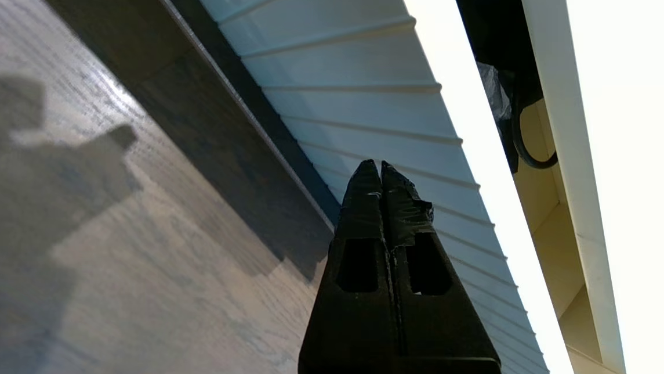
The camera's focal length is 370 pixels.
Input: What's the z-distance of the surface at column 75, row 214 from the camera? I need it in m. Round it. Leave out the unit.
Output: 0.43
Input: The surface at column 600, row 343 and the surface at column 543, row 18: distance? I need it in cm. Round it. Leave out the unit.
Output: 30
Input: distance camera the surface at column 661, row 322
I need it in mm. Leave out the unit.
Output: 334
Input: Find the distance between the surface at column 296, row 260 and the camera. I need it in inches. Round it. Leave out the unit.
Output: 24
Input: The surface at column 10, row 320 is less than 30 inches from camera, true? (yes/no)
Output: Yes.
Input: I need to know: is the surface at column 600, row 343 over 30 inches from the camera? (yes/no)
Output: No.
